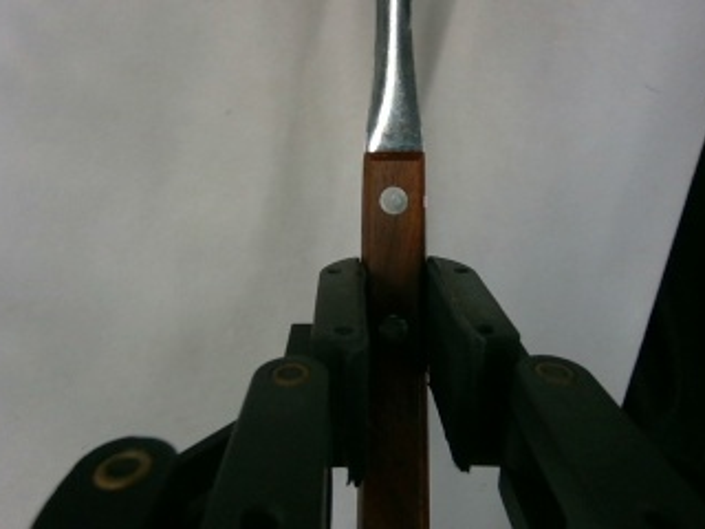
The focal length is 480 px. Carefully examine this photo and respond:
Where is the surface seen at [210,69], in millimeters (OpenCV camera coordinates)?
(-42, -58, 142)

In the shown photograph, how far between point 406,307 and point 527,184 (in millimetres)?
80

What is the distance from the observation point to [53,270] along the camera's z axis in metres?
0.140

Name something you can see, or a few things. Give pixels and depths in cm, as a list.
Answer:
- handle [395, 276]: 8.8 cm

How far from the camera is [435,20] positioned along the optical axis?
0.476ft

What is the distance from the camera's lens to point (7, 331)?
0.139 metres

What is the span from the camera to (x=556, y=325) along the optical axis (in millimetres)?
148

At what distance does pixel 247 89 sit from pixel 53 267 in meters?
0.078

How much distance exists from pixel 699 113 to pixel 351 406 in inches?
6.01

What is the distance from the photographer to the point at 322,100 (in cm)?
14.3

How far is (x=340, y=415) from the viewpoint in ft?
0.229

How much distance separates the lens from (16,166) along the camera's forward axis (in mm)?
139

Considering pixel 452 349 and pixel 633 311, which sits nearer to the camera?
pixel 452 349

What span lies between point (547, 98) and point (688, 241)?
0.091m

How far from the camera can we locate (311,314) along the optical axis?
0.473 feet

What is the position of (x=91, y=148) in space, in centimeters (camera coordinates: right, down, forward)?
(-7.7, -3.4, 14.0)
